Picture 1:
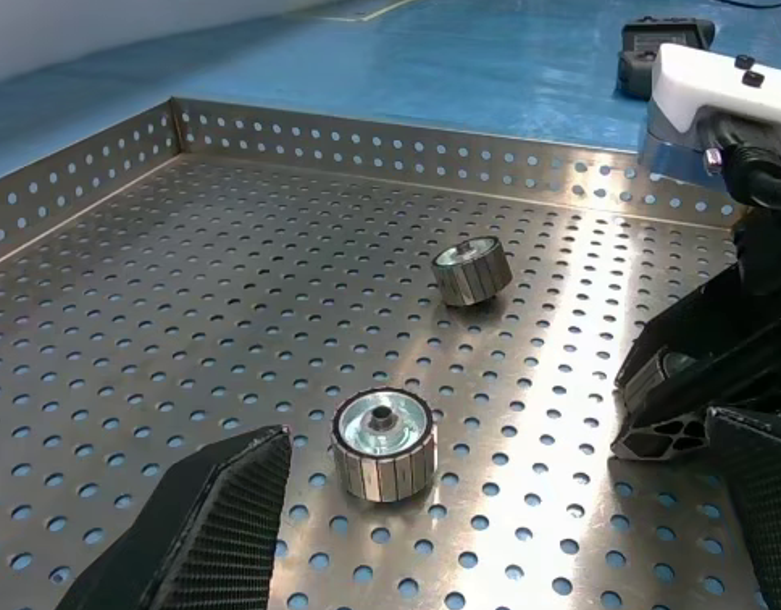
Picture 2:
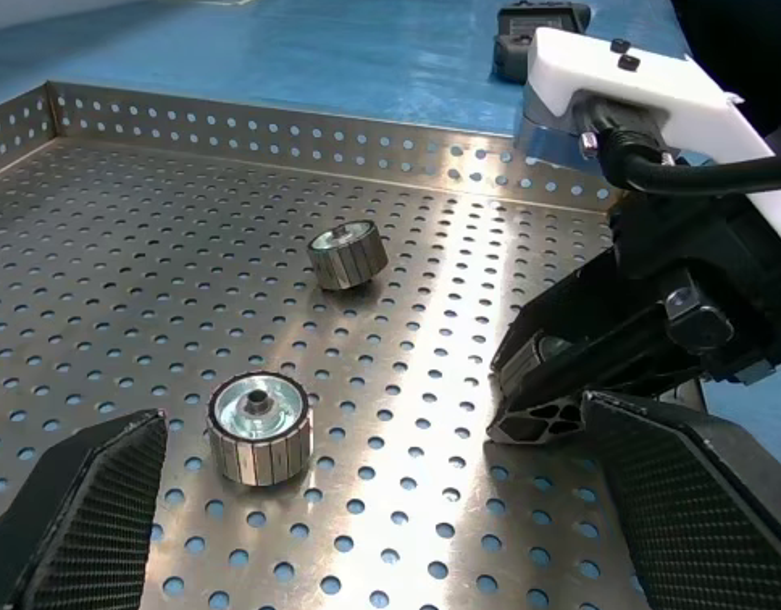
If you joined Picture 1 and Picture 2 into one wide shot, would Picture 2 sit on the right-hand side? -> Yes.
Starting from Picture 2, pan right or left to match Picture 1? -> Left.
